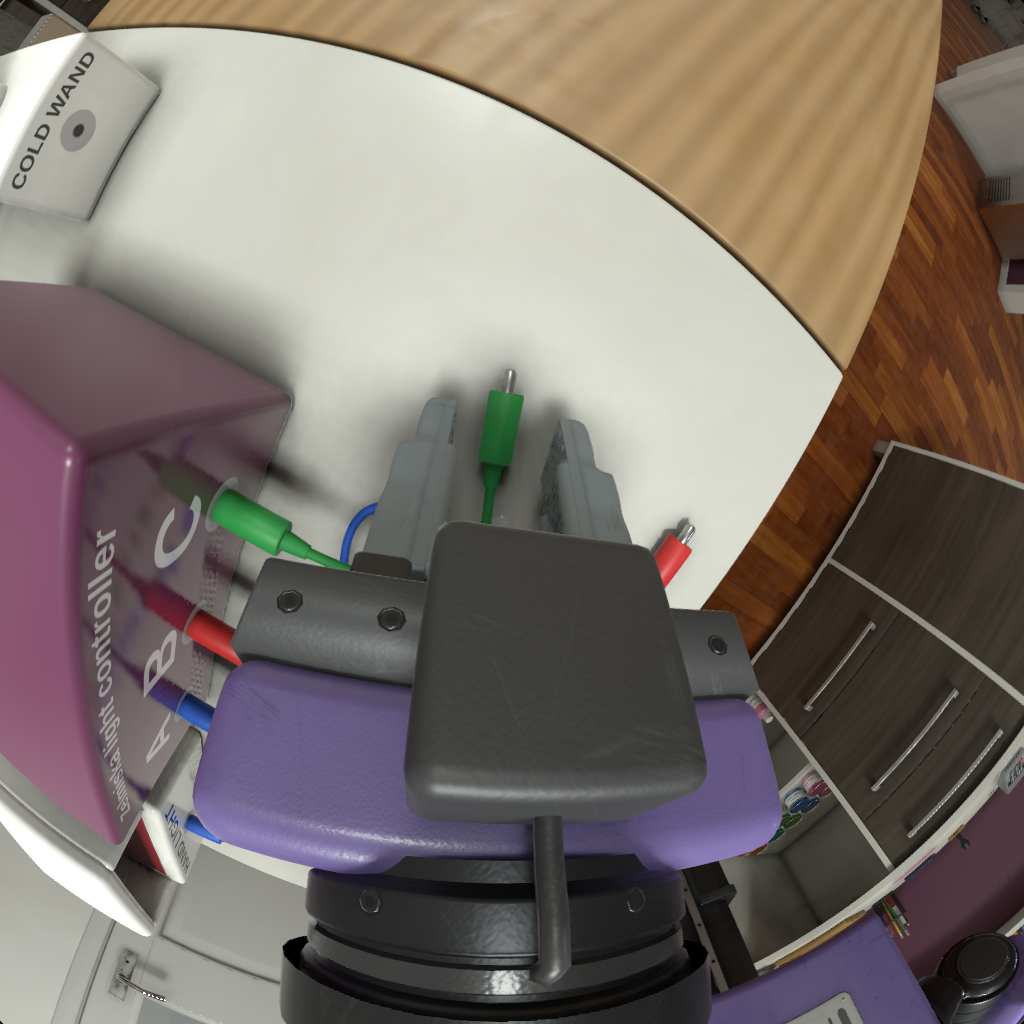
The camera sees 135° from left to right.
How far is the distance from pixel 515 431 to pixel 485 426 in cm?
1.2

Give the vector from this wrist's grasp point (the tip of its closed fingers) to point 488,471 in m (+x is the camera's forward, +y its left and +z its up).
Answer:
(0.014, 0.005, -0.010)

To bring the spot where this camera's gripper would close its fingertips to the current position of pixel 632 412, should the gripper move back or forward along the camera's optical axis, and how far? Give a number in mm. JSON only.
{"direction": "forward", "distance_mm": 22}

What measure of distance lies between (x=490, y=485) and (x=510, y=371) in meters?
0.04

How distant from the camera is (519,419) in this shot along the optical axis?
0.17 meters

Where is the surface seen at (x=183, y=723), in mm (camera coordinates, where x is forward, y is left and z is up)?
(167, 176, -113)

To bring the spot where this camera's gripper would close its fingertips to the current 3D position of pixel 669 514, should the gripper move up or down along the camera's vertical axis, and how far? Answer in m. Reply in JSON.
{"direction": "down", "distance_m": 0.027}

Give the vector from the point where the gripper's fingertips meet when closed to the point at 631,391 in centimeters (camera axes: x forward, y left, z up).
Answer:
(1.9, -5.5, 2.5)

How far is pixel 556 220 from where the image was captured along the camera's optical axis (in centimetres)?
15.0

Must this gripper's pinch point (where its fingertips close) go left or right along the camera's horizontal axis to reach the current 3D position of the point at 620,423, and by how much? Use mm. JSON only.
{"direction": "right", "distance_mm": 50}

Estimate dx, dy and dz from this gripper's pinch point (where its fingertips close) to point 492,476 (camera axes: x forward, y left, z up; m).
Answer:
(0.014, 0.004, -0.012)

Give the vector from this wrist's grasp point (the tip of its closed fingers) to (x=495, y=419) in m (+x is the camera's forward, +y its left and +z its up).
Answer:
(0.005, 0.002, 0.009)

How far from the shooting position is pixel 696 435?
18.4 centimetres

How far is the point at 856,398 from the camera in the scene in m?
1.04

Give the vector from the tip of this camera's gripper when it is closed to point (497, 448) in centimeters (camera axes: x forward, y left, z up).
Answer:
(0.7, 0.2, -0.2)

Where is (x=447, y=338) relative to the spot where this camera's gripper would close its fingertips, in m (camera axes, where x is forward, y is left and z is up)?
(0.006, 0.022, 0.043)

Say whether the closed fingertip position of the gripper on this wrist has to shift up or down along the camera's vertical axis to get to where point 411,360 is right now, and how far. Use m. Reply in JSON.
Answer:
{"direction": "up", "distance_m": 0.035}

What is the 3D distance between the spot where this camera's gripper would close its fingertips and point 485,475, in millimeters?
20

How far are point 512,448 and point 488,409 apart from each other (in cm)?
1.8

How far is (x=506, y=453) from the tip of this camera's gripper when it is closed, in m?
0.01
